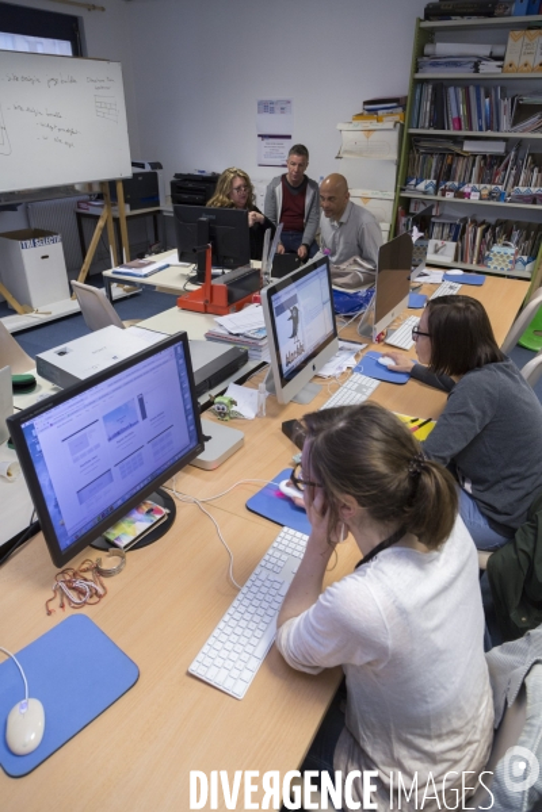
Query: Estimate how far from the lens the monitor stand at pixel x=151, y=533 is. Reply in plain English.
Result: Somewhere near 4.9 ft.
Query: Between the surface at x=7, y=479 and the computer monitor with blue screen at pixel x=109, y=444, what's the distance? Reply in plain English.
Result: 1.8 ft or so.
Query: I'm wondering how far the white wireless keyboard at pixel x=251, y=620 is from the cardboard box at pixel x=369, y=141. Reply in plain English.
Result: roughly 12.4 ft
Query: Can you tell me which is farther away, the cardboard box at pixel x=369, y=141 or the computer monitor with blue screen at pixel x=109, y=444? Reply in plain English.
Result: I'd go with the cardboard box.
Query: The white wireless keyboard at pixel x=251, y=620: more than 3 ft from the lens or not?
Result: Yep
Query: What's the distance to the surface at x=7, y=479 from the camera position? Reply in plain English.
Result: Maybe 5.6 ft.
Query: How much distance lies between the monitor stand at pixel x=151, y=533 and the surface at x=466, y=647, point to point? Reply in plain English.
Result: I get 2.4 ft.
Query: The surface at x=466, y=647 is how far from the camera? Reply in plain English.
Result: Close to 3.8 ft.
